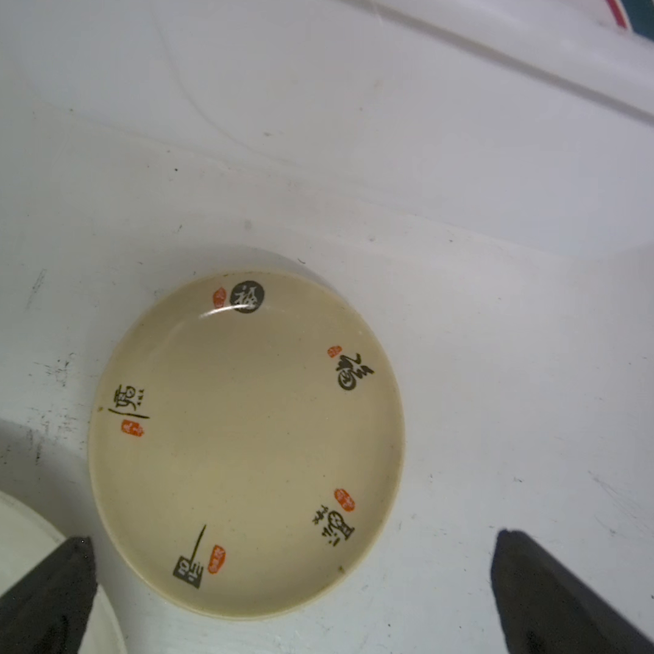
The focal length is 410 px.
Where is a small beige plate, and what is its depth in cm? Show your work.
Position in the image: (246, 423)
Edge pixels: (88, 444), (403, 444)
Span in the image = 403 − 88 = 315 px
Actual span ≈ 15.1 cm
Distance from the camera = focal length × actual span / span in the image = 410 × 15.1 / 315 = 19.7 cm
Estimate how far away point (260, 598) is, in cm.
18.7
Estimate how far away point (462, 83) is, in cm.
13.4
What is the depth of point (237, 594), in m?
0.18
